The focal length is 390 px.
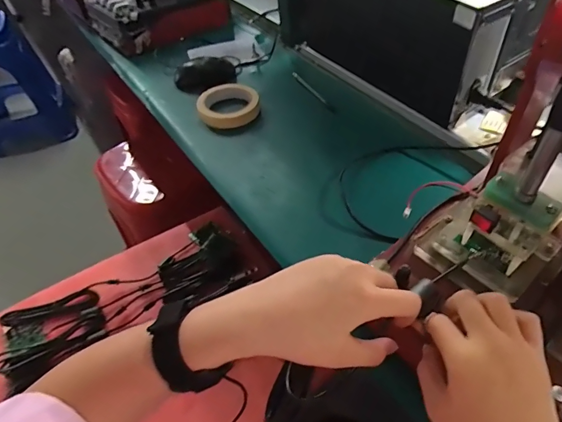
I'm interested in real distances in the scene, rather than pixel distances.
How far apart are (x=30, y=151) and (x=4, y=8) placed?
1011 millimetres

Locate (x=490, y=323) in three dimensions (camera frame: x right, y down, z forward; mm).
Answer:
(146, 79, 253)

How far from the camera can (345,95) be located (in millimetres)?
678

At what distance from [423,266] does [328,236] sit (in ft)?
0.479

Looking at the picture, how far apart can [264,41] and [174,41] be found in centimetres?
17.8

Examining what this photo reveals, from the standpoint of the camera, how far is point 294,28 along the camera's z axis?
0.791 metres

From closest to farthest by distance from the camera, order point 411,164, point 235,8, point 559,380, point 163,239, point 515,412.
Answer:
point 515,412, point 559,380, point 411,164, point 163,239, point 235,8

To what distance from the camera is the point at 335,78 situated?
2.354ft

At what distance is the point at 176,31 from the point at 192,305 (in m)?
0.695

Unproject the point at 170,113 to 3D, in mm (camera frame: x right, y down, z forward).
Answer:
(-179, -163, 690)

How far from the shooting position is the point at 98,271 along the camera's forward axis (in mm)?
751

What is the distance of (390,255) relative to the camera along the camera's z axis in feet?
1.206

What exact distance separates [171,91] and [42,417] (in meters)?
0.587

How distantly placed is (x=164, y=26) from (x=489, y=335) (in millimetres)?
801

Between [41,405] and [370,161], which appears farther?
[370,161]

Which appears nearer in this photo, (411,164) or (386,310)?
(386,310)

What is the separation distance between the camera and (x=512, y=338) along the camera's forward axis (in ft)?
0.800

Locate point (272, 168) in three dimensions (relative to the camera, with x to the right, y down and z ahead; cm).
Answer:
(-0.9, -6.1, 57.0)

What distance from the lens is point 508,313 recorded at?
0.848 ft

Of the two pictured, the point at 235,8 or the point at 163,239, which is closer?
the point at 163,239

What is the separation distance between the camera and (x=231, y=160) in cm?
61.3

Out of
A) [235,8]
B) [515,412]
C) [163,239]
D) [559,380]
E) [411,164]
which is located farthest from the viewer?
[235,8]

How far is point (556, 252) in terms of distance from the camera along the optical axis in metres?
0.332
